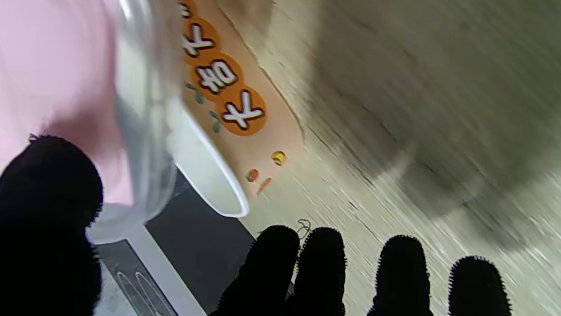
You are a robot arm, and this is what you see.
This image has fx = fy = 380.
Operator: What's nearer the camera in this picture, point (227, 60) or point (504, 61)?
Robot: point (504, 61)
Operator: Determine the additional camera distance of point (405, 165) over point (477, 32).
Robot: about 5.0 cm
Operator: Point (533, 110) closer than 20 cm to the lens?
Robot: yes
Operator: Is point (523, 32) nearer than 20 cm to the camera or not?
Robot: yes
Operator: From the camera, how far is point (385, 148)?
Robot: about 15.5 cm
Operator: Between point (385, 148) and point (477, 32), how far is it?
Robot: about 6.1 cm
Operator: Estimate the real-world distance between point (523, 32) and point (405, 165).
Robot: about 6.7 cm
